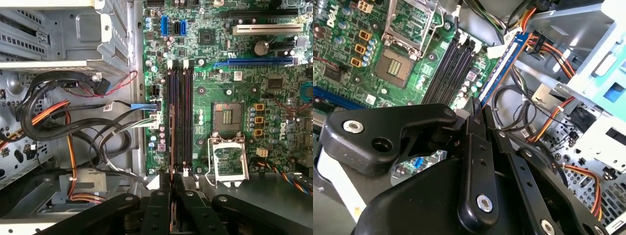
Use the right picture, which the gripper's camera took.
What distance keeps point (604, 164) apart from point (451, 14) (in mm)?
257

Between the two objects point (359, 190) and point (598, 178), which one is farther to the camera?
point (598, 178)

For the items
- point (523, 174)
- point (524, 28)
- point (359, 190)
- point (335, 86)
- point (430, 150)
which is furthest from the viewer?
point (335, 86)

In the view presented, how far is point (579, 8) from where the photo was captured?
13.5 centimetres

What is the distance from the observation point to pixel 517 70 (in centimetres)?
24.7

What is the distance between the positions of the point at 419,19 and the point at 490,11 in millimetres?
89

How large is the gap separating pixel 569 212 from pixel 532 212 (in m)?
0.026

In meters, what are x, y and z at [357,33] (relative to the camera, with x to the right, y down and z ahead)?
(-0.138, -0.103, 0.238)

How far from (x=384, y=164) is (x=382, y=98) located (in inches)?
9.17

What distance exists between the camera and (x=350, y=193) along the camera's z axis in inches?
2.44

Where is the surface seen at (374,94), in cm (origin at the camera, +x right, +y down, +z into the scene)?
(-13.3, -3.1, 27.1)

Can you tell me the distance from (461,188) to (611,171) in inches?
8.74

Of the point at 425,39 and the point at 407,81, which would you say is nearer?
the point at 425,39

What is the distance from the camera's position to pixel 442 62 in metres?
0.252

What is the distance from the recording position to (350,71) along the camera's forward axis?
25.5 centimetres

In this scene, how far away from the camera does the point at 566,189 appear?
9.5 centimetres

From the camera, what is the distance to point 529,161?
10.7 centimetres

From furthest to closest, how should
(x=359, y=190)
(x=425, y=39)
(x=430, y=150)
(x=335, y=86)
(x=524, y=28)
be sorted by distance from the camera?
(x=335, y=86) > (x=425, y=39) > (x=524, y=28) > (x=430, y=150) > (x=359, y=190)

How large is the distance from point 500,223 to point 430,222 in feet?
0.081

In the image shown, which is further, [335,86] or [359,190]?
[335,86]

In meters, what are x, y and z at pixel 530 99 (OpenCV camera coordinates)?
(0.075, -0.021, 0.236)

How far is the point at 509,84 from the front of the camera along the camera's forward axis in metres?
0.287

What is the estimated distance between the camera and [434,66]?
0.853 ft
